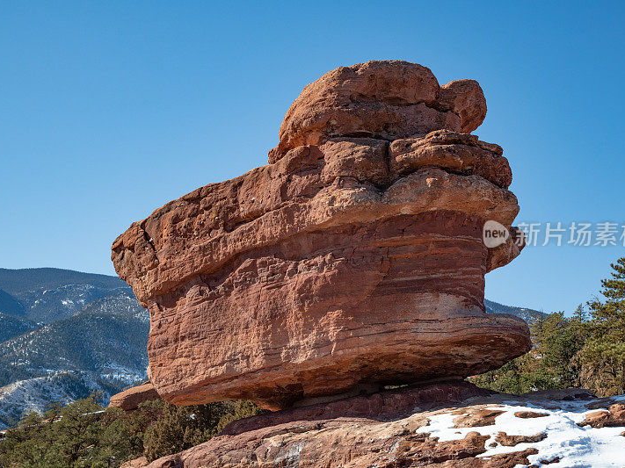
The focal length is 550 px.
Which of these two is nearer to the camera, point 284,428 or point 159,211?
point 284,428

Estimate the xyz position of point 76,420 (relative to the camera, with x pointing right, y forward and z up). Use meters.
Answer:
(-13.20, 31.01, -10.45)

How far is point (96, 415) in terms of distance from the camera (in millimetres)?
35295

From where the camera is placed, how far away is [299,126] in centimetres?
1747

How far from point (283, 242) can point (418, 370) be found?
18.2 ft

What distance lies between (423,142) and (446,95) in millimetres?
3881

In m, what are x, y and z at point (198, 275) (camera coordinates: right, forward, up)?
(-3.73, 17.96, -1.35)

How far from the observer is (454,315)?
583 inches

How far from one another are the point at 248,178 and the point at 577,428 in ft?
37.4

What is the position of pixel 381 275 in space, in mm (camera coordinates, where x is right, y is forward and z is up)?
(1894, 15059, -1139)

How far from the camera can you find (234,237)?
17113 mm

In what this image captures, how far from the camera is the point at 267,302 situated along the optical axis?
16.1 metres

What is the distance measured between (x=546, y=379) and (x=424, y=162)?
26713 mm

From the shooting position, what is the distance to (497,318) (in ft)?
48.6

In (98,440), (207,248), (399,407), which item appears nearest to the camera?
(399,407)

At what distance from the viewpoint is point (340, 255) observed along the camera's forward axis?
1536cm

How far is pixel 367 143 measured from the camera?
53.6 feet

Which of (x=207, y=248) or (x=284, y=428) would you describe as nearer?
(x=284, y=428)

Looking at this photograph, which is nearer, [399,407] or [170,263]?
[399,407]

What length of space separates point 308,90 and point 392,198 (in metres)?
5.37

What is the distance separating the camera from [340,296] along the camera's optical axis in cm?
1503

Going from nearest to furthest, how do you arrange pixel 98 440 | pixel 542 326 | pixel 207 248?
pixel 207 248 → pixel 98 440 → pixel 542 326

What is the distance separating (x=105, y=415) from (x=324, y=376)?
1023 inches
